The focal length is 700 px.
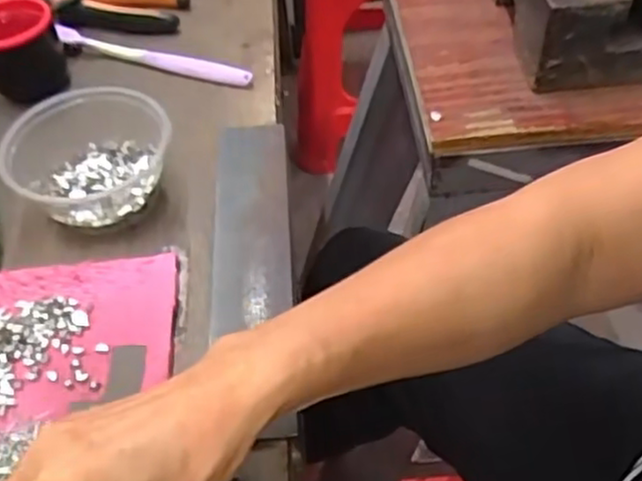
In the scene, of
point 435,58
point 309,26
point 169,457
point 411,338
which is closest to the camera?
point 169,457

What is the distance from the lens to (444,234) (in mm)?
358

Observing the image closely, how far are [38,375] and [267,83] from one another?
0.296m

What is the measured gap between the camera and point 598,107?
568mm

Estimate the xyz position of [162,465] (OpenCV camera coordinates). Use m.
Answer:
(-0.064, 0.091, 0.278)

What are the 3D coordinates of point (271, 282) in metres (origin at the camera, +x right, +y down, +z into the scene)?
(-0.030, 0.025, 0.423)

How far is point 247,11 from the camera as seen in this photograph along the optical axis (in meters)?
0.617

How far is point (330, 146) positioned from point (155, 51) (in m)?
0.861

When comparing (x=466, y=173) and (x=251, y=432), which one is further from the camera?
(x=466, y=173)

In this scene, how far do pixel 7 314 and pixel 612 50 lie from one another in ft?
1.586

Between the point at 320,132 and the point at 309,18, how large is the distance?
22.3 cm

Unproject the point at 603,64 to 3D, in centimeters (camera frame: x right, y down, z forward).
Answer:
(22.8, -14.2, 57.0)

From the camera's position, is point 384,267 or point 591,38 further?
point 591,38

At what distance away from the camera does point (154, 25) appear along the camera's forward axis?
2.005ft

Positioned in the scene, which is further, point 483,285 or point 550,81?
point 550,81

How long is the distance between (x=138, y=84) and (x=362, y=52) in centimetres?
124.0

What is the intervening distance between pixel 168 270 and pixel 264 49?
241 mm

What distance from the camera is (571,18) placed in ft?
1.768

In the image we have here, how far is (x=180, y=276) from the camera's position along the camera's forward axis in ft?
1.433

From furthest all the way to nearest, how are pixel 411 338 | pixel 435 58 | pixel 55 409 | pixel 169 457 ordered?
pixel 435 58 → pixel 55 409 → pixel 411 338 → pixel 169 457

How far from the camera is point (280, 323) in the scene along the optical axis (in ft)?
1.078

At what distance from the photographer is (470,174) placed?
1.932ft

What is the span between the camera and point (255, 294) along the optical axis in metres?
0.420
